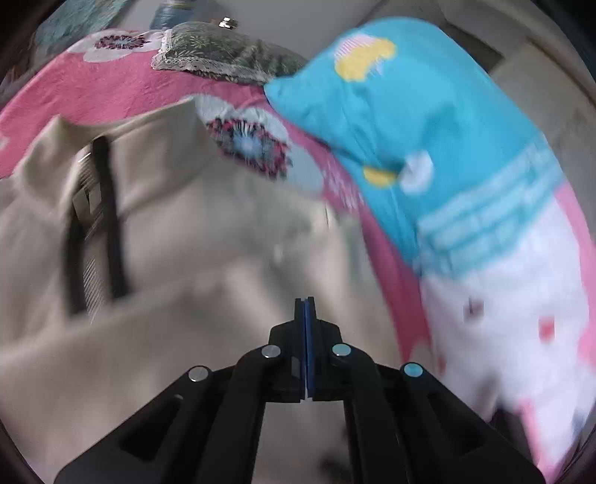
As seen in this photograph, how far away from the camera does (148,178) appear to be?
119 mm

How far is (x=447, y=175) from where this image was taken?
0.644 ft

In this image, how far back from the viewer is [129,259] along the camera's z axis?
4.03 inches

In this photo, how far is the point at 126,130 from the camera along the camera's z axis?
0.323 ft

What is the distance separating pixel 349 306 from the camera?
6.94 inches

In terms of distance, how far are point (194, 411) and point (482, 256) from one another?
0.842ft

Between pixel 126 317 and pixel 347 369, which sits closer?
pixel 347 369

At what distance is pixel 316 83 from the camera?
29.3 cm

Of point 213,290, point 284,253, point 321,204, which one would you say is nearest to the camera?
point 213,290

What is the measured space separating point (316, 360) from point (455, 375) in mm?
216

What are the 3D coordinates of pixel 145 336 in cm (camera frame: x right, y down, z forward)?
(-7.9, 4.4, 9.2)

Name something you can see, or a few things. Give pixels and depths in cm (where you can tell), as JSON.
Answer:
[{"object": "pink flowered bed sheet", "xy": [93, 93]}, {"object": "green patterned pillow", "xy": [224, 56]}, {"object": "beige zip-up jacket", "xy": [194, 231], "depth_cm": 13.0}]

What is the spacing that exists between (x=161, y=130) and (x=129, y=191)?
0.150 ft

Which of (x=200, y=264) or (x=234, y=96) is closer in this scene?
(x=200, y=264)

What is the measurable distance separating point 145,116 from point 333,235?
18.0cm

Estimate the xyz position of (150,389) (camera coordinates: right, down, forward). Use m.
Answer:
(-0.073, 0.069, 0.078)

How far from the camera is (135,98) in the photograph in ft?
0.553

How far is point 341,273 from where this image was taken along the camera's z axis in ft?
0.613
